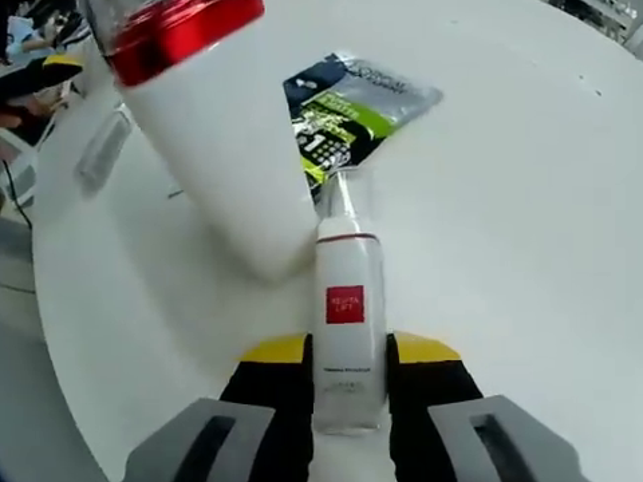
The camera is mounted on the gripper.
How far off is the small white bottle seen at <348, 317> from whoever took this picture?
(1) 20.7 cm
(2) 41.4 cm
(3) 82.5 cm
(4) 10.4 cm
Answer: 4
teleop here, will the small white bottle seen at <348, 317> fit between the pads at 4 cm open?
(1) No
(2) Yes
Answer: 2
